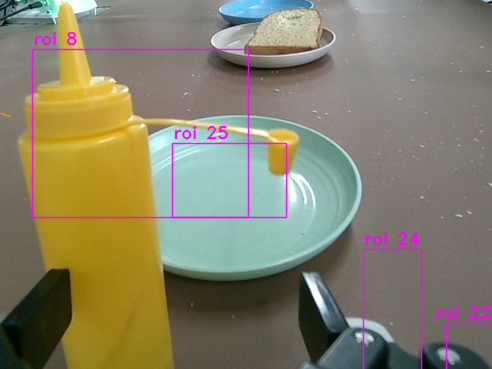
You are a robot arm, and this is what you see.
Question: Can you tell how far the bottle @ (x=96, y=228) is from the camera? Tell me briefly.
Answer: The depth is 0.122 meters.

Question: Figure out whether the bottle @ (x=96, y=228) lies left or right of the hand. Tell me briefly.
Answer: The bottle @ (x=96, y=228)? left.

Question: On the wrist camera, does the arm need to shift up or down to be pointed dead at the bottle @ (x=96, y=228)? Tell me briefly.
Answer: Up, in its own frame.

